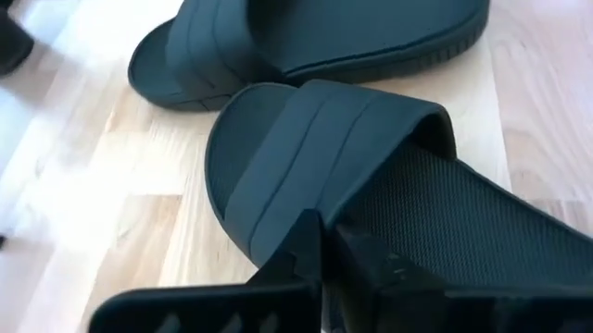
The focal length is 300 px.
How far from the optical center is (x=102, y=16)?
0.311 meters

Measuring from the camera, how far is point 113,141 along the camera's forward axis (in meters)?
0.233

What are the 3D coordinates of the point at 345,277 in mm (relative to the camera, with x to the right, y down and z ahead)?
(12, 29, 80)

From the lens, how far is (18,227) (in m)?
0.223

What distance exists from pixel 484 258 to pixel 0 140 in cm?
38.5

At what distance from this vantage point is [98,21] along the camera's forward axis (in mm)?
309

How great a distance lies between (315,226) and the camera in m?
0.089

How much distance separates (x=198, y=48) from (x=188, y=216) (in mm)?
107

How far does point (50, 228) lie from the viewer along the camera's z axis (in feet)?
0.705

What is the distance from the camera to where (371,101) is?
120mm

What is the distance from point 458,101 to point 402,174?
0.222 feet

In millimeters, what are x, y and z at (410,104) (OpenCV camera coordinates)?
(42, -24, 112)

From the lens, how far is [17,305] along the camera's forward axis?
0.196m

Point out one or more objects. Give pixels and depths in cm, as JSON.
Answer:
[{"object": "wood tabletop", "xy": [83, 203], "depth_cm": 21.6}]

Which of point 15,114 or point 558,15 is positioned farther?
point 15,114

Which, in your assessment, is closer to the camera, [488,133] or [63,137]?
[488,133]

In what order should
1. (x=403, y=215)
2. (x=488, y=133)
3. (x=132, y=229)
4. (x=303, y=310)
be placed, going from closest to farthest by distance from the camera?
(x=303, y=310)
(x=403, y=215)
(x=488, y=133)
(x=132, y=229)

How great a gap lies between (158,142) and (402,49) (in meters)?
0.178
